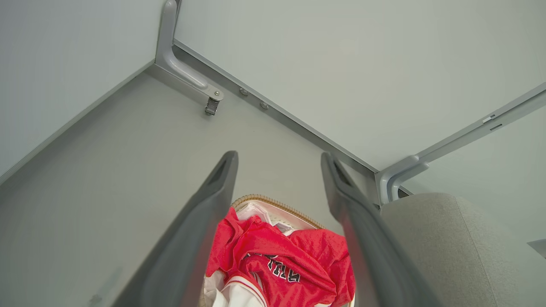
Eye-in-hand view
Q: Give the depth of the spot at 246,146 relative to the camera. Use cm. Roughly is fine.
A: 68 centimeters
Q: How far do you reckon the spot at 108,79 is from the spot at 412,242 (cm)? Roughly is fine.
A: 82 centimeters
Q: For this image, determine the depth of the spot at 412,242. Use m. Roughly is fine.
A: 0.53 meters
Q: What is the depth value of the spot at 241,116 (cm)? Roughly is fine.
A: 73 centimeters
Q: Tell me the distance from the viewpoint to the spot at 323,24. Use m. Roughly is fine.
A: 0.54 meters
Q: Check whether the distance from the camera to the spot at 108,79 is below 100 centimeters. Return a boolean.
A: true
